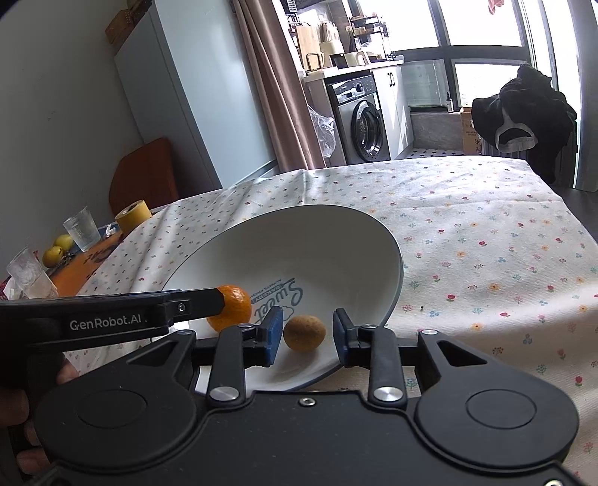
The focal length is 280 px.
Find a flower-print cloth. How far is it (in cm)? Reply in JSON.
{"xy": [486, 232], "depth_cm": 22.6}
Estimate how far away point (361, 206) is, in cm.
33.1
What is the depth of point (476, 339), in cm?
14.5
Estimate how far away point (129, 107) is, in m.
1.057
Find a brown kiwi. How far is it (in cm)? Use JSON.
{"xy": [304, 333], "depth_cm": 16.8}
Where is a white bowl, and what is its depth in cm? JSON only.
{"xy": [329, 239], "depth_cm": 25.3}
